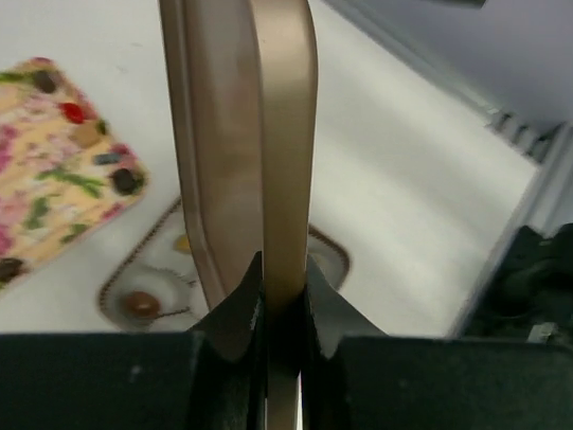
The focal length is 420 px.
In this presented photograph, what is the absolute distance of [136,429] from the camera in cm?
3.0

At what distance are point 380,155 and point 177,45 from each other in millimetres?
358

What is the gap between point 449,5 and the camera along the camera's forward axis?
0.601 meters

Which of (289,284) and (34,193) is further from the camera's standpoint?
(34,193)

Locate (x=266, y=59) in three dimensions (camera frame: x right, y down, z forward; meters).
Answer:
(-0.004, -0.030, 0.079)

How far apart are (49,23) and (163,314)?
389 millimetres

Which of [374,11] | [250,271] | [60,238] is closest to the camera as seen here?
[250,271]

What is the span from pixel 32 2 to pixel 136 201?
0.301 metres

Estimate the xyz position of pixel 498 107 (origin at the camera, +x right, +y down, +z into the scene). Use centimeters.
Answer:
(32.5, -16.5, 62.9)

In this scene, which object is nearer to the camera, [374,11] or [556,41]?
[556,41]

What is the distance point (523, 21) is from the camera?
556 millimetres

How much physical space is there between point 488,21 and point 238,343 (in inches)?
26.08

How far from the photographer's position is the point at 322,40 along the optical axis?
1.912 feet

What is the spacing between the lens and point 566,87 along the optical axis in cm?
58.6

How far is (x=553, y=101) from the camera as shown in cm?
61.0

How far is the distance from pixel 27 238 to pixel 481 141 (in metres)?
0.570

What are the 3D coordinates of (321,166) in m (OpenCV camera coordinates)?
(0.043, -0.059, 0.510)

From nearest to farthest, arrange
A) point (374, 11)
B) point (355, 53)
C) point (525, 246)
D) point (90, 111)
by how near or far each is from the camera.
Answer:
point (90, 111)
point (525, 246)
point (355, 53)
point (374, 11)

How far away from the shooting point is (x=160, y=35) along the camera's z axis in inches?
21.04

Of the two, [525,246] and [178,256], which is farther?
[525,246]

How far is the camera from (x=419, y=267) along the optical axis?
48.9cm

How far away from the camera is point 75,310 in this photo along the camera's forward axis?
40.4cm

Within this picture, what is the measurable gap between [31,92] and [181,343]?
53.8cm
